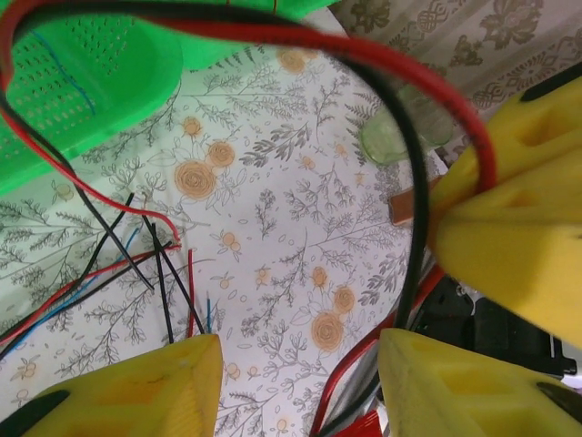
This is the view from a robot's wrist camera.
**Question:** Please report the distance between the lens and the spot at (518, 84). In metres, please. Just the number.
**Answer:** 0.481

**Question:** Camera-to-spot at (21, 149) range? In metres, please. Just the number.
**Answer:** 0.268

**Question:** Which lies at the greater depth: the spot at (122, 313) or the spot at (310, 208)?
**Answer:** spot at (310, 208)

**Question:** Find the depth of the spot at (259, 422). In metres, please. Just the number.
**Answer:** 0.306

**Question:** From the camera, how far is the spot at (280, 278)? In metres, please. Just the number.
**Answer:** 0.355

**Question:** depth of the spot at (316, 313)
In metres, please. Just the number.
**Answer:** 0.365

